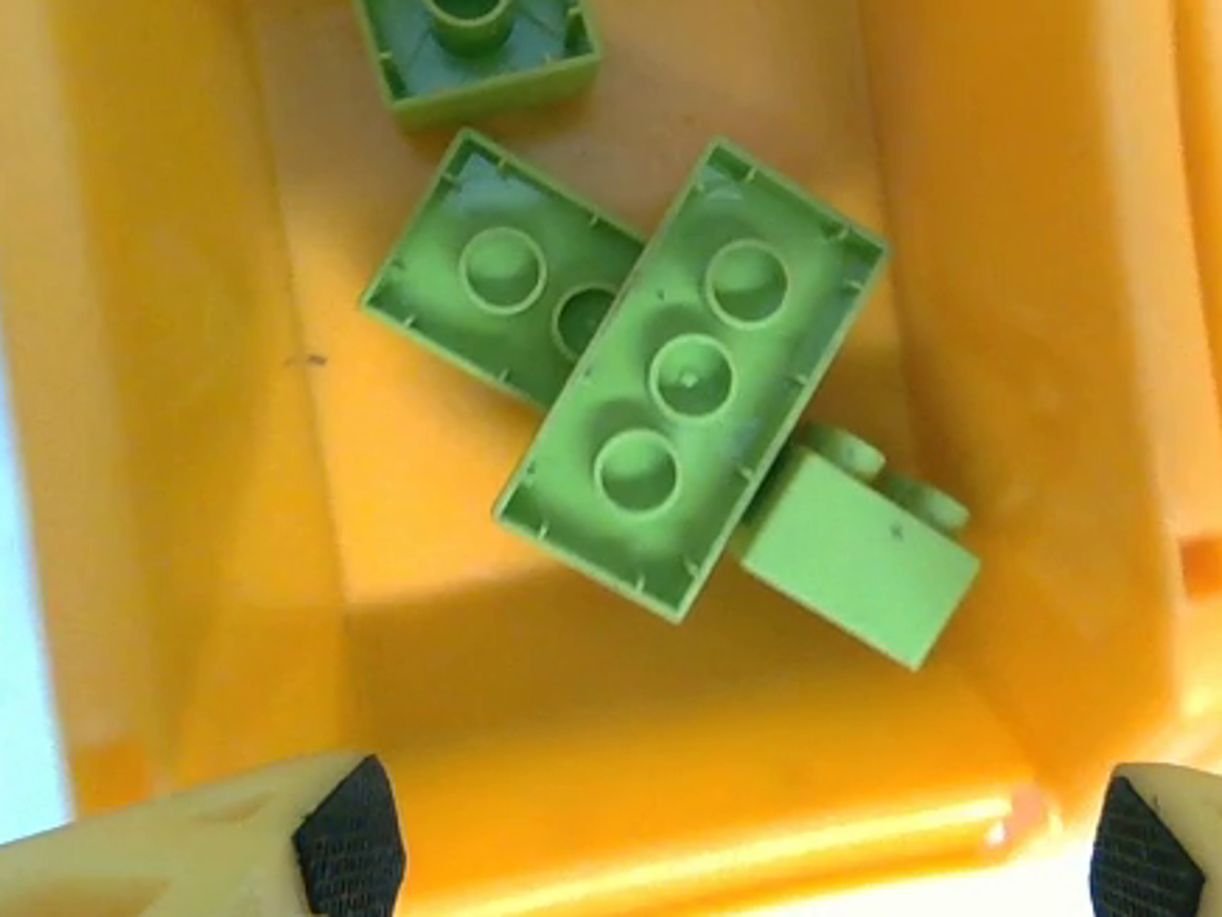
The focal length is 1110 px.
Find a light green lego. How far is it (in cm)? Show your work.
Location: (503, 276)
Edges: (451, 361), (555, 184)
Size in pixels = √((555 - 451)² + (361 - 184)²) = 205 px
Actual size ≈ 3.1 cm
Distance = focal length · actual size / size in pixels = 1110 · 3.1 / 205 = 16.8 cm
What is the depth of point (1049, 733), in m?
0.15
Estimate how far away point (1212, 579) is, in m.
0.12
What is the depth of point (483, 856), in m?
0.15
